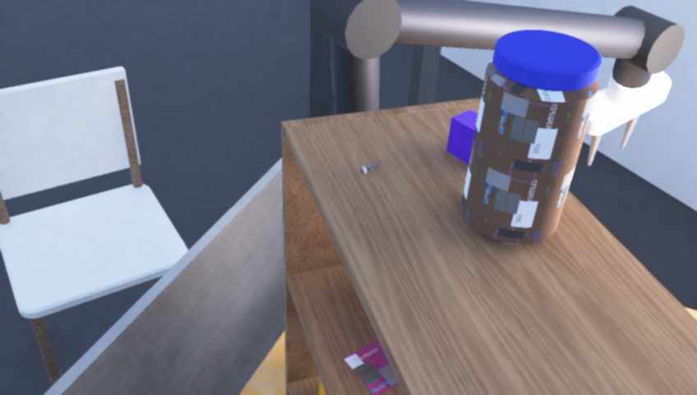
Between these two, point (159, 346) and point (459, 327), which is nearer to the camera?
point (459, 327)

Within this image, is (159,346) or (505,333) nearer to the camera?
(505,333)

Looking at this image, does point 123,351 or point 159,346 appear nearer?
point 123,351

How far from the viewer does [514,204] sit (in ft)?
1.56

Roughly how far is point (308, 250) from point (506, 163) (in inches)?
12.77

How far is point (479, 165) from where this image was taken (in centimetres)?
48.1

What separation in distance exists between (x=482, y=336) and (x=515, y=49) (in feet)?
0.63

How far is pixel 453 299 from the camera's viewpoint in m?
0.45

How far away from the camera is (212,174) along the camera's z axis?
2.91 meters

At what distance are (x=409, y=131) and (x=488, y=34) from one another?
0.623 feet

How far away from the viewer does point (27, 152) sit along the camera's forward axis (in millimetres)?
1792

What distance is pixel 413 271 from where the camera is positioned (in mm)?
474

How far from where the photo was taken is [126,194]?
2.00m

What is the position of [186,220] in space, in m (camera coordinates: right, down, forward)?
(-0.649, 0.094, 2.634)

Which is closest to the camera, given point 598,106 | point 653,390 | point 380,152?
point 653,390

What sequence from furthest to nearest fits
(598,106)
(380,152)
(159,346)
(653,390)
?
(159,346) > (598,106) > (380,152) > (653,390)

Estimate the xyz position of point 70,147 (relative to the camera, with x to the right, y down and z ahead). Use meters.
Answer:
(-0.785, -0.140, 1.851)

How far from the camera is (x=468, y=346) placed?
42.0cm

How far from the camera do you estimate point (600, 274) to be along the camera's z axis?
482mm

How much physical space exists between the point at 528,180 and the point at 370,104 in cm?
30.8

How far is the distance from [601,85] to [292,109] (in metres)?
1.52

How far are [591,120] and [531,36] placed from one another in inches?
21.88

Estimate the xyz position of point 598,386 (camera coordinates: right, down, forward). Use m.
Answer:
(0.153, 0.115, 0.400)
